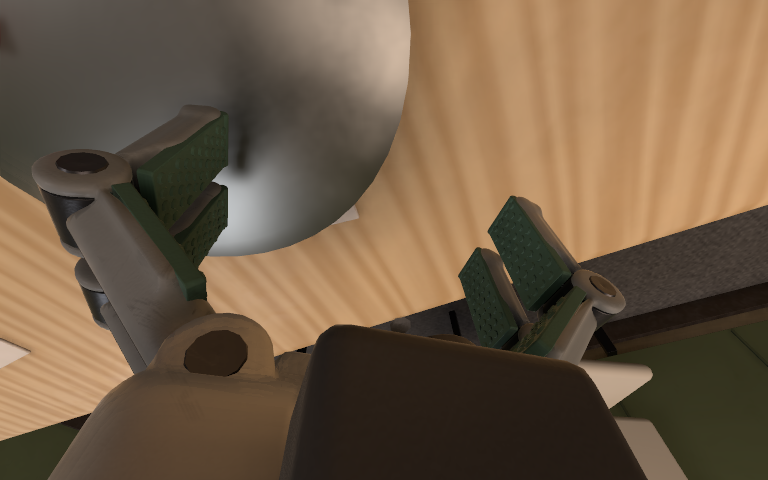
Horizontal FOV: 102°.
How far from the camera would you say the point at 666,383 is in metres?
1.341

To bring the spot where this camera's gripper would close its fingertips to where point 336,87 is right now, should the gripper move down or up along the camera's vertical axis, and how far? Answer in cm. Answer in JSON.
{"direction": "up", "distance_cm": 4.5}

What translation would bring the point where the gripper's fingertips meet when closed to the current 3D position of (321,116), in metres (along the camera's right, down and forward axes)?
(-0.017, -0.036, -0.010)

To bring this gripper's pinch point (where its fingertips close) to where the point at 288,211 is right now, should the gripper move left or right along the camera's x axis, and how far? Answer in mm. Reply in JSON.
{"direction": "left", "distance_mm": 39}

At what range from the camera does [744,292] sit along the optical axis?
1.455m

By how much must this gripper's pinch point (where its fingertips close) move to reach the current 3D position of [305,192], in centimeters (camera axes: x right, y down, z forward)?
(-2.9, -0.9, 1.2)

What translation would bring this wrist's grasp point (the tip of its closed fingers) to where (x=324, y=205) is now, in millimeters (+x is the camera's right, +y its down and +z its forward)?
(-21, -4, 19)

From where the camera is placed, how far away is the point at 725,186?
0.668ft

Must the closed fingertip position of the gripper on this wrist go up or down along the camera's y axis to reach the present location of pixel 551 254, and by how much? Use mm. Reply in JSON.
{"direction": "down", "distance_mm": 18}

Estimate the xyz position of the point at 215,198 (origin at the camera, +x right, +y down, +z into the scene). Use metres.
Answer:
(-0.064, -0.016, 0.119)

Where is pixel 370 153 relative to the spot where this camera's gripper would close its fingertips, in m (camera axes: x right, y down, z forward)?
(0.002, -0.025, 0.004)

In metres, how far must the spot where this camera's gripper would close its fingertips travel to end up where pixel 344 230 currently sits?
0.086

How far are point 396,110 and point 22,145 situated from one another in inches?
6.10

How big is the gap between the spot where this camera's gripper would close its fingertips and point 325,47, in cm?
6.1

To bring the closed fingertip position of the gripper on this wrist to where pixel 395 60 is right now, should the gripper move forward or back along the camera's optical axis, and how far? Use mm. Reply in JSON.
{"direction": "back", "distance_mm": 18}

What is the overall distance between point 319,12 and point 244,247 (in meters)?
0.118

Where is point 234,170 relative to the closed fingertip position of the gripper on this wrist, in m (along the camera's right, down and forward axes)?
(-0.057, -0.017, 0.001)

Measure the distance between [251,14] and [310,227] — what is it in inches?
3.61

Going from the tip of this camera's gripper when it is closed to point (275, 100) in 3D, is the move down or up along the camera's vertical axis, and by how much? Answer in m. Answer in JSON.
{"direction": "up", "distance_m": 0.040}

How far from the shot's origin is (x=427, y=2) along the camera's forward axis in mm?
140
